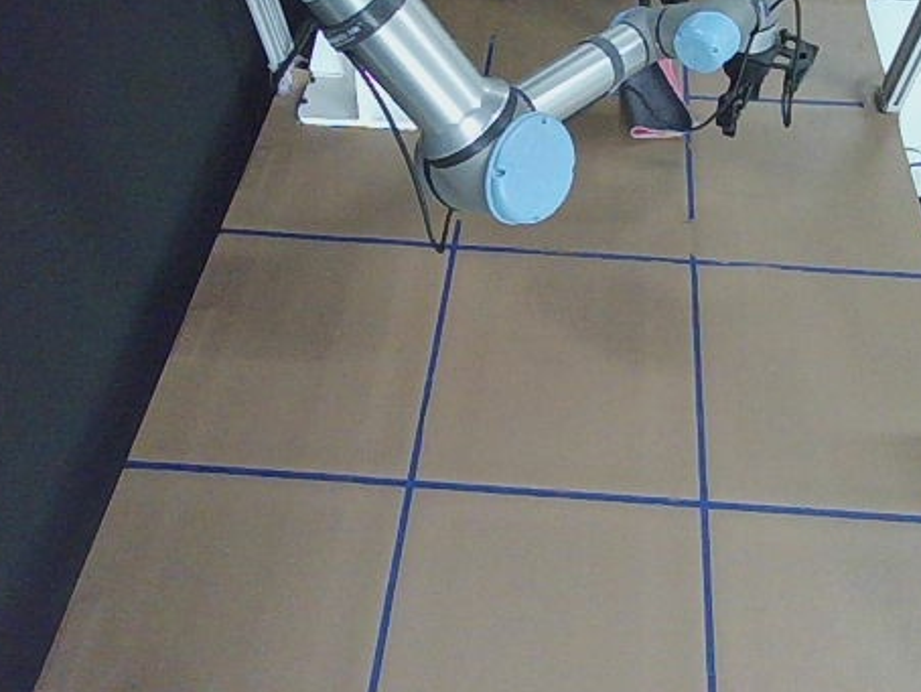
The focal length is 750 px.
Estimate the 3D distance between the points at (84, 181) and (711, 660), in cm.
102.8
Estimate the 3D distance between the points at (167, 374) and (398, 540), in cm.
44.7
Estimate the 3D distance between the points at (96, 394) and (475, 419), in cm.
57.7
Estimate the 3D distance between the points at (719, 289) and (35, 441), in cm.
99.6
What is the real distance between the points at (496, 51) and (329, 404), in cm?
82.0
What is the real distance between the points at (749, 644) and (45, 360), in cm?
97.2
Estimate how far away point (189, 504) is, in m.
1.007
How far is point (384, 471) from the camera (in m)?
1.031
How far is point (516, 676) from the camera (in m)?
0.892
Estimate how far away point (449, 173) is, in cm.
76.9
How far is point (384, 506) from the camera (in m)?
1.005
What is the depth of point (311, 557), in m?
0.969
